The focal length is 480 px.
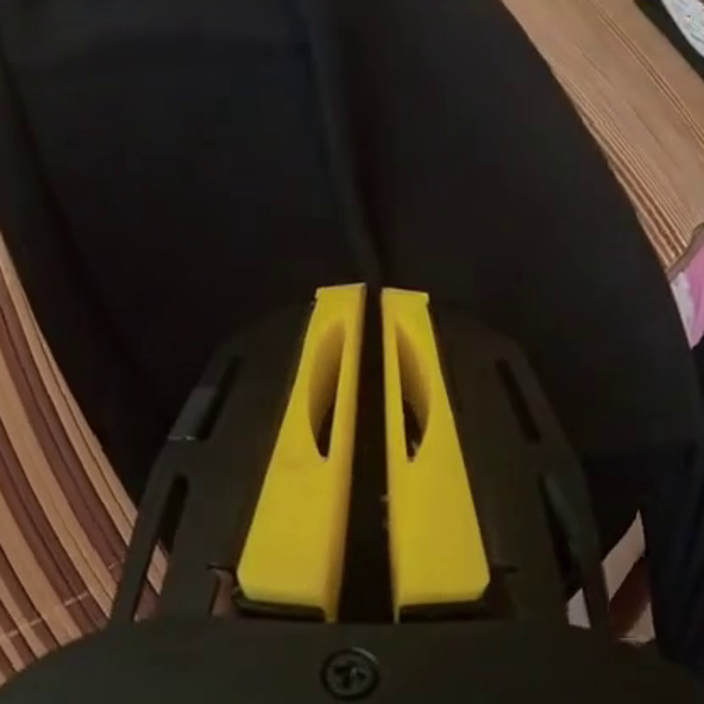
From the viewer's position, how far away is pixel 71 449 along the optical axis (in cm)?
13.4

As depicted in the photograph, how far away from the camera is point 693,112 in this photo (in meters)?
0.483

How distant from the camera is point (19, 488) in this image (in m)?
0.124

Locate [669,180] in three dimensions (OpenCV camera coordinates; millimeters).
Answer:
(292, -152, 357)

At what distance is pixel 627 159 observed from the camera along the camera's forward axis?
1.081 ft

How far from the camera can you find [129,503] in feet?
0.450

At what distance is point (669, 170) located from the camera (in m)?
0.367

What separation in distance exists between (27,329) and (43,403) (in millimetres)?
25

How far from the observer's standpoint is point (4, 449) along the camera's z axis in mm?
125

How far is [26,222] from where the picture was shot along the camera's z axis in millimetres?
142

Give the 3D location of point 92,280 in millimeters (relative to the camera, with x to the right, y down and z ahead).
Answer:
(-90, -23, 149)

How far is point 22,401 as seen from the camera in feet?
0.429

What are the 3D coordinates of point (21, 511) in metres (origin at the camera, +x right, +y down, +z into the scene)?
(-0.101, 0.051, 0.122)

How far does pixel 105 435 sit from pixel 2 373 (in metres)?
0.040
